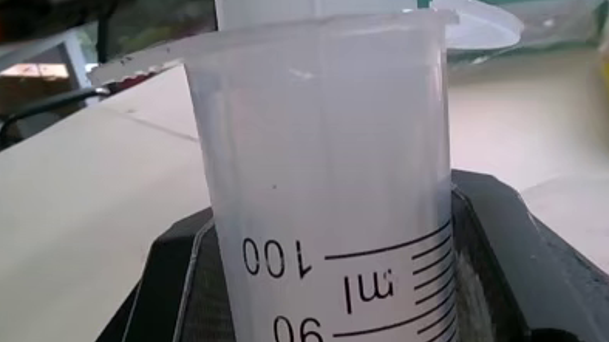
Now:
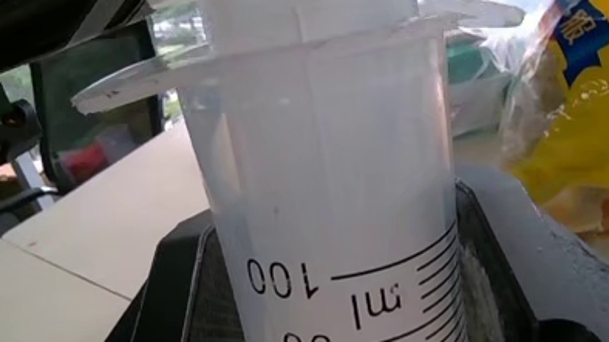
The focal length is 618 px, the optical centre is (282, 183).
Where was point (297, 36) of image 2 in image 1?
moved
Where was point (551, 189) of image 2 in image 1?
out of view
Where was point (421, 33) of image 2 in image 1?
moved
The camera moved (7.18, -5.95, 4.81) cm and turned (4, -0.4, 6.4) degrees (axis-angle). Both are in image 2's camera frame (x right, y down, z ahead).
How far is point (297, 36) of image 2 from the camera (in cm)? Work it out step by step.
Match in image 1: it moved, so can't triangulate
Depth ≈ 6.9 cm
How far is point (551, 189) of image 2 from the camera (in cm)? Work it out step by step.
Match in image 1: out of view, so can't triangulate
Depth ≈ 30.0 cm
